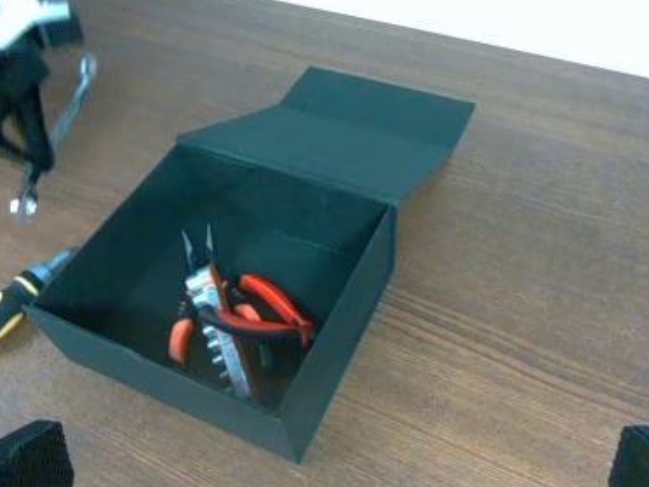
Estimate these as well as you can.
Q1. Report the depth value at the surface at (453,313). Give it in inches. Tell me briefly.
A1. Depth: 17.7 inches.

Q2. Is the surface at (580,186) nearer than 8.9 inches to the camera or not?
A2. no

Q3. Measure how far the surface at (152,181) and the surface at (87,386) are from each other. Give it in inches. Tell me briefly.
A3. Somewhere around 6.6 inches.

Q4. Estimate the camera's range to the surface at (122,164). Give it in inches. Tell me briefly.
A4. It's roughly 23.2 inches from the lens.

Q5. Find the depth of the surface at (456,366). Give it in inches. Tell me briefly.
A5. The camera is 16.6 inches from the surface at (456,366).

